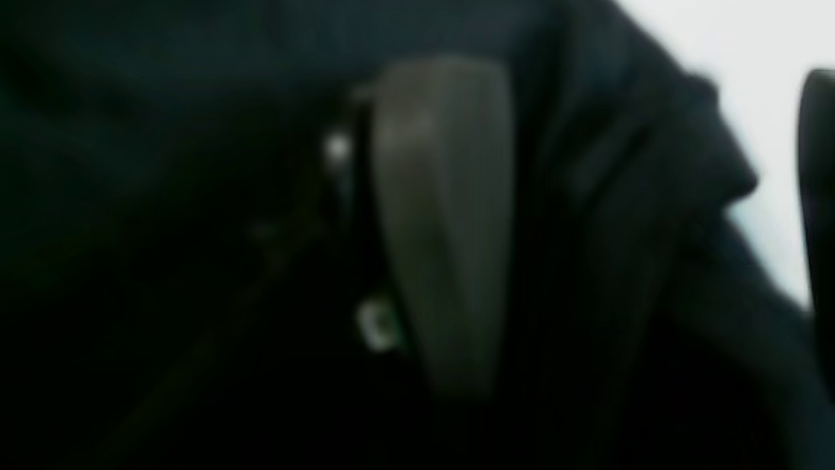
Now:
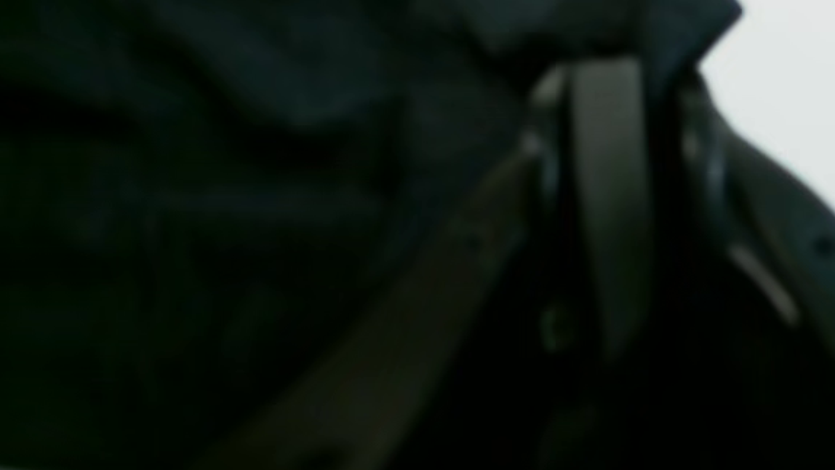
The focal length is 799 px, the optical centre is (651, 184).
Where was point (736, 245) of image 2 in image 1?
on the gripper
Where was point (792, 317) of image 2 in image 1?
on the gripper
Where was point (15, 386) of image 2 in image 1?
out of view
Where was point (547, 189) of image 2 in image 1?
on the gripper
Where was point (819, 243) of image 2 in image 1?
on the gripper
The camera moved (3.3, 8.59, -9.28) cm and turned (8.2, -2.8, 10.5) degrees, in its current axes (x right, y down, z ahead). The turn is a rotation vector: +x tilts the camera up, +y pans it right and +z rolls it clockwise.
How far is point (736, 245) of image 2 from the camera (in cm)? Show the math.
In image 1: it moves with the camera, so can't triangulate
Depth by eye ≈ 8.7 cm
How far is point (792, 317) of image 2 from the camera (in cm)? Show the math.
In image 1: it moves with the camera, so can't triangulate
Depth by eye ≈ 7.5 cm
